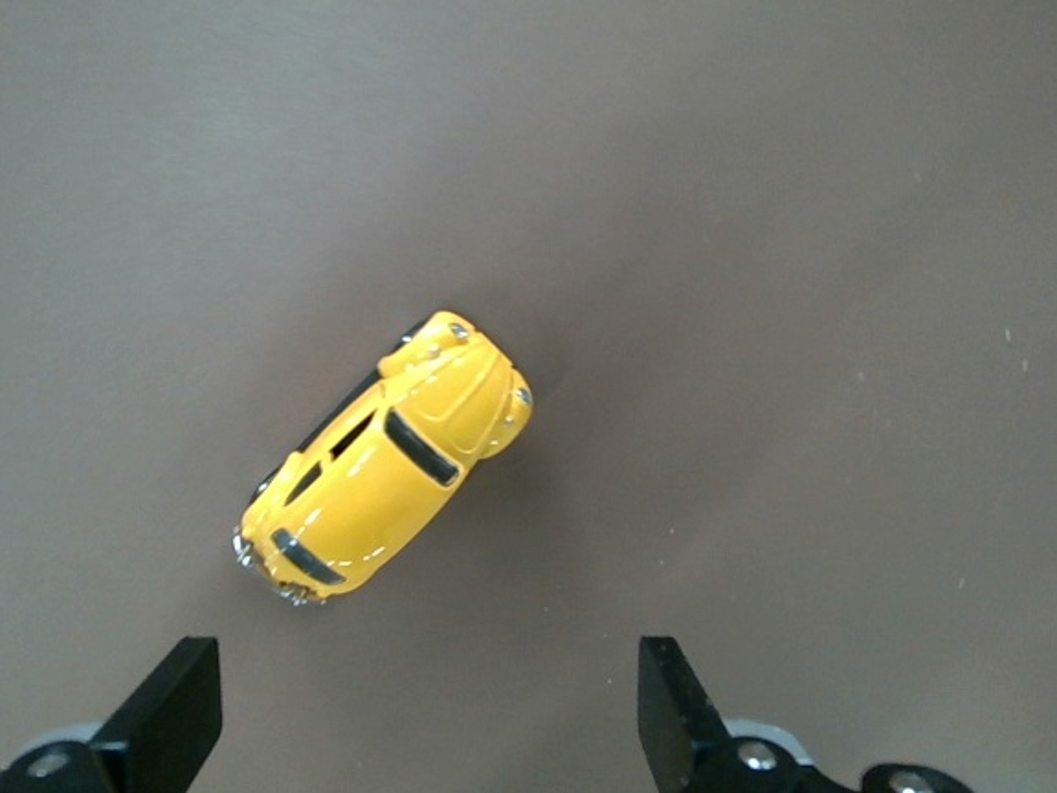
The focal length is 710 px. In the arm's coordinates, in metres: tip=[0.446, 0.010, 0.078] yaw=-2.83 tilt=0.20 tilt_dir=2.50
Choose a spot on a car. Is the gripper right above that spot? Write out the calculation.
Car: at (382, 467)
Where the gripper would land: (419, 529)
Error right in the image ~ -0.011 m
Error up in the image ~ 0.022 m
Image right, in the arm's axes = (cos(yaw), sin(yaw)) = (cos(-2.83), sin(-2.83)) = (-0.952, -0.307)
Image up, in the arm's axes = (-sin(yaw), cos(yaw)) = (0.307, -0.952)
Move = error right * image right + error up * image up = -0.011 * (-0.952, -0.307) + 0.022 * (0.307, -0.952) = (0.017, -0.018) m
Target = tip + move = (0.446, 0.010) + (0.017, -0.018) = (0.463, -0.008) m
Length of the move = sqrt(0.017**2 + (-0.018)**2) = 0.025 m
Lined up (within 0.02 m)? 0.025 >= 0.02, so no
